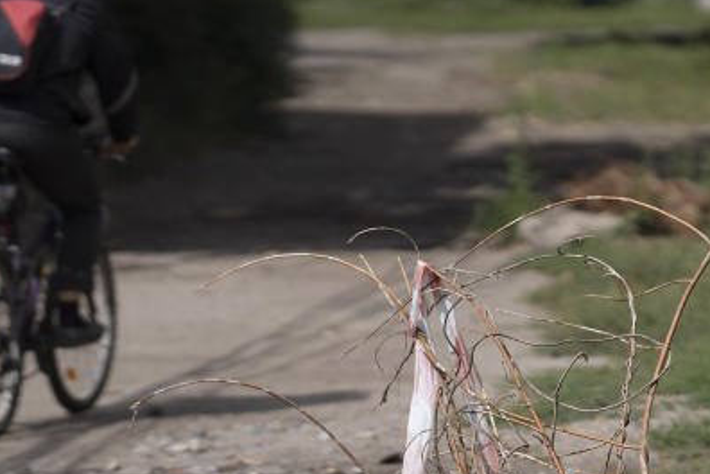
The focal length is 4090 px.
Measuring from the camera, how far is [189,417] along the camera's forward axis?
16282mm

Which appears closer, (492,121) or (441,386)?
(441,386)

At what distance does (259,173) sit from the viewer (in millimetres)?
34389

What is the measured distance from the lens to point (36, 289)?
1602 cm

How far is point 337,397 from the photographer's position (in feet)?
55.4

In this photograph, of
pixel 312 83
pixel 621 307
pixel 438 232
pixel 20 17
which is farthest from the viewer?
pixel 312 83

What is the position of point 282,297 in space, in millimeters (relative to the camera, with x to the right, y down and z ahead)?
(-401, 332, 22632)

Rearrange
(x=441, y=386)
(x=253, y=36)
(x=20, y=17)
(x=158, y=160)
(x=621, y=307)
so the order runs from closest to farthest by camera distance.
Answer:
1. (x=441, y=386)
2. (x=20, y=17)
3. (x=621, y=307)
4. (x=158, y=160)
5. (x=253, y=36)

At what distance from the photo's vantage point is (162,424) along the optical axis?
1601cm

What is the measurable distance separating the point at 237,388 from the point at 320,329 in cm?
316

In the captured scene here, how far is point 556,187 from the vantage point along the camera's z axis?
30055 mm

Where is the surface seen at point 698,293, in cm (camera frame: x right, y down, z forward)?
(166, 27, 1971)

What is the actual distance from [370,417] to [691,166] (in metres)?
12.7

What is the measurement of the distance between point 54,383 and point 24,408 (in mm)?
794

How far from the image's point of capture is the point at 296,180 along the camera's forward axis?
110 ft

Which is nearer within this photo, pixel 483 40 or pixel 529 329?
pixel 529 329

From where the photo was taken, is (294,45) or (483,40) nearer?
(294,45)

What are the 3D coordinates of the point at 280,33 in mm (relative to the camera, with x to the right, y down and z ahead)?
(-771, -2109, 42408)

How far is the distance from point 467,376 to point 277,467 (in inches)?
184

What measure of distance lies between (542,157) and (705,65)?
18919 millimetres

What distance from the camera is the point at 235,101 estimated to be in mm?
39402

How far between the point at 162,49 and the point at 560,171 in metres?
5.65

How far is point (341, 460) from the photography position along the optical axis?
14.6 m
